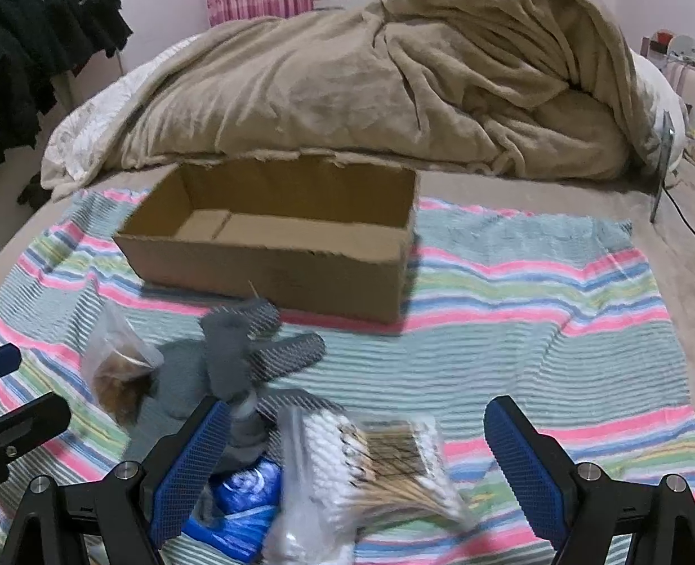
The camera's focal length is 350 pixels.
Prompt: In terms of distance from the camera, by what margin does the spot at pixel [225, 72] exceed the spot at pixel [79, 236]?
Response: 15.0 centimetres.

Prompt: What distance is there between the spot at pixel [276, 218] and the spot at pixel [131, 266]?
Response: Close to 15.7 centimetres.

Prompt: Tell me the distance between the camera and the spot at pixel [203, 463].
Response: The spot at pixel [203, 463] sits about 8.7 centimetres away.

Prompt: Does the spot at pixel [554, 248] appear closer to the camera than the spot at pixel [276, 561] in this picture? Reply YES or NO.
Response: NO

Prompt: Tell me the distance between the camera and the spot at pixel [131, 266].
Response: Looks like 29.2 centimetres.

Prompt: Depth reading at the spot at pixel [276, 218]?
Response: Approximately 35.2 centimetres.

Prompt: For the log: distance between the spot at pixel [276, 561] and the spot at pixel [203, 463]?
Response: roughly 12.0 centimetres

